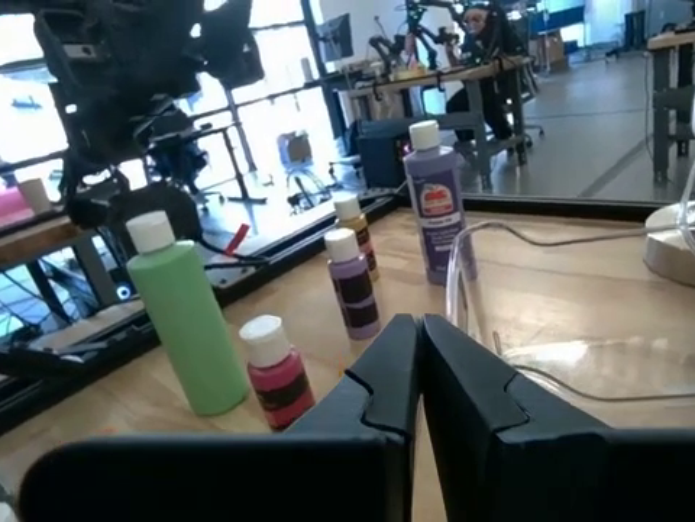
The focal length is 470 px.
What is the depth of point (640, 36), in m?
4.416
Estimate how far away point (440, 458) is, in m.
0.087
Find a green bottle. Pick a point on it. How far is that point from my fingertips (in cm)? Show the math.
Where the fingertips would meet: pixel (428, 337), depth ≈ 10.9 cm
Green bottle: pixel (164, 267), depth ≈ 32.9 cm
Ahead = object depth - fingertip depth = 32.9 - 10.9 = 22.0 cm
Right of the fingertips ≈ -16.3 cm
Down from the fingertips ≈ -1.1 cm
Straight-line distance = √(ahead² + right² + down²) = √(22.0² + (-16.3)² + (-1.1)²) = 27.4 cm
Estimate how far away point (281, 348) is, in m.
0.288
